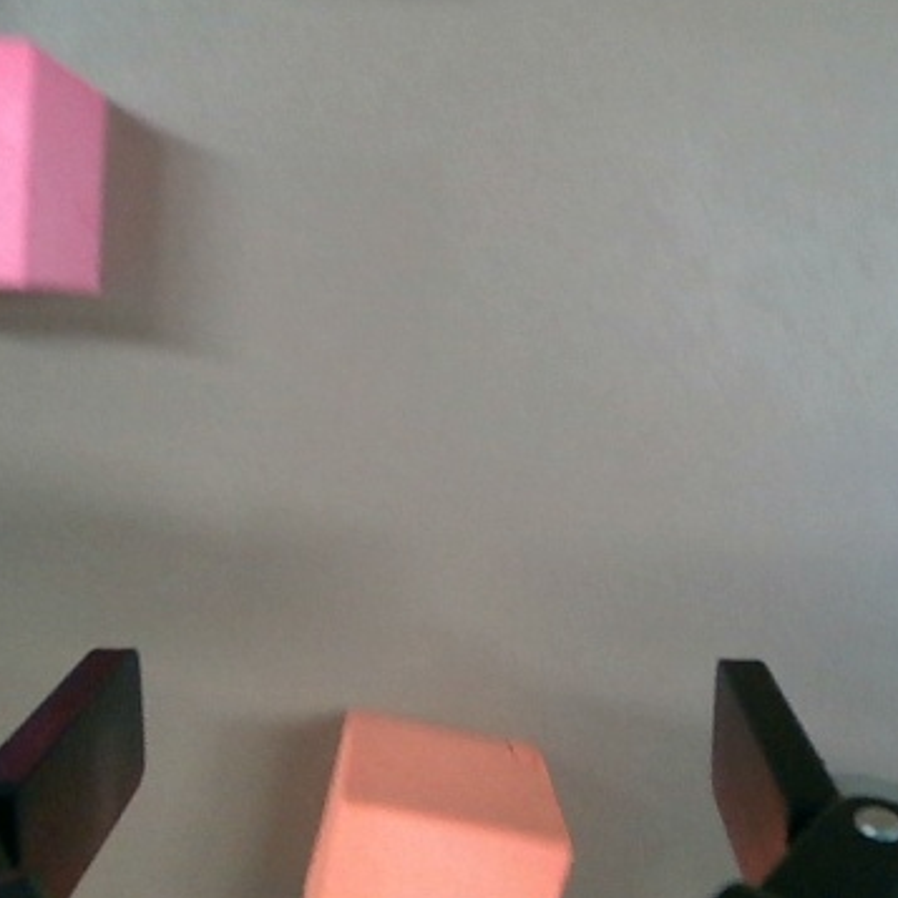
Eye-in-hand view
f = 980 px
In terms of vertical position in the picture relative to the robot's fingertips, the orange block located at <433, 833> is further down.
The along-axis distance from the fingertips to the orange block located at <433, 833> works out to 7.8 cm.
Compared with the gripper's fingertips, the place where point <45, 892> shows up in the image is lower.
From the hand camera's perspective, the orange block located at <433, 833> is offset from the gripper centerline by 7.1 cm down.
